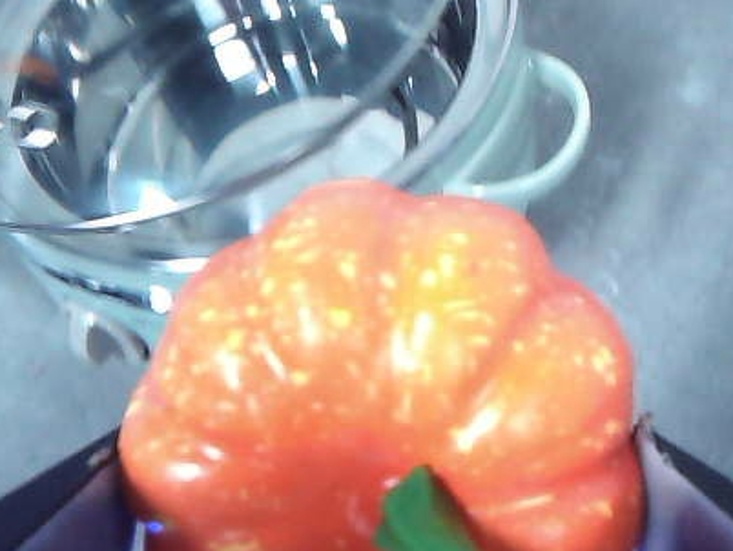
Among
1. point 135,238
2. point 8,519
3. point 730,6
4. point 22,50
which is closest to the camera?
point 8,519

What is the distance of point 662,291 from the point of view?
15.77 inches

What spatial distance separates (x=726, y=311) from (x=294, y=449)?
34.2 centimetres

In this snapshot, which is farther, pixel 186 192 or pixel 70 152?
pixel 186 192

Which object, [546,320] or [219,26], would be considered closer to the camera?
[546,320]

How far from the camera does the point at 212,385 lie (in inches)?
3.91

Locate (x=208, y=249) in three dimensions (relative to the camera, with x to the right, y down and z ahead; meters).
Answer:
(-0.056, -0.009, 0.291)

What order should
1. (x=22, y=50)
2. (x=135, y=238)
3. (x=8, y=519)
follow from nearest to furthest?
(x=8, y=519) < (x=135, y=238) < (x=22, y=50)

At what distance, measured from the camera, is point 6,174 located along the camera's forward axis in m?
0.34

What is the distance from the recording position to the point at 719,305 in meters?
0.39

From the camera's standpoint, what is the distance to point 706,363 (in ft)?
1.24

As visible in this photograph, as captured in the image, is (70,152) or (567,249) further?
(567,249)

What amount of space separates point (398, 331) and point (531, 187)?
8.25 inches

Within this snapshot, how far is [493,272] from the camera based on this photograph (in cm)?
10.5

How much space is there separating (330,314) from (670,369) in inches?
12.55

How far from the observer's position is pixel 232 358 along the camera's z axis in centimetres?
10.0

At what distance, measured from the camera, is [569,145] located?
30.3 cm

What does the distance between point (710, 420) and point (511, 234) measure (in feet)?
0.97

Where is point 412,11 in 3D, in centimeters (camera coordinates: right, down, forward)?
(2.4, -13.3, 41.8)

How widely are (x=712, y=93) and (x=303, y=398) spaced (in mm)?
421

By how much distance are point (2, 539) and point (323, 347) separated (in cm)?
3.9

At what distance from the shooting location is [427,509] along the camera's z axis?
0.10m

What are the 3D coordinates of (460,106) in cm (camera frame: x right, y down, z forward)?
(3.6, -6.4, 31.1)
